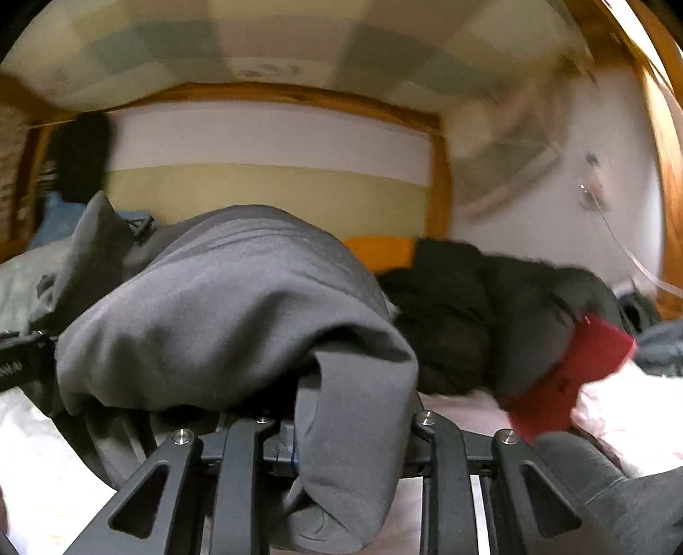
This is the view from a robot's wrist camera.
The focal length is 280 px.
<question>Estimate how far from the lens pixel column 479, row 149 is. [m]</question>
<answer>~0.810 meters</answer>
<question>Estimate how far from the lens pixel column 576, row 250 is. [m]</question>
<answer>~0.547 meters</answer>
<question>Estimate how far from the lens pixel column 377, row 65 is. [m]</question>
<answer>~0.658 meters</answer>
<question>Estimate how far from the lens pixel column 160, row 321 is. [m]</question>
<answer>~0.074 meters</answer>
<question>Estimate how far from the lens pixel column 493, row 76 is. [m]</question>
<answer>~0.568 meters</answer>
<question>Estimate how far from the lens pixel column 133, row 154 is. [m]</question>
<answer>~0.817 meters</answer>
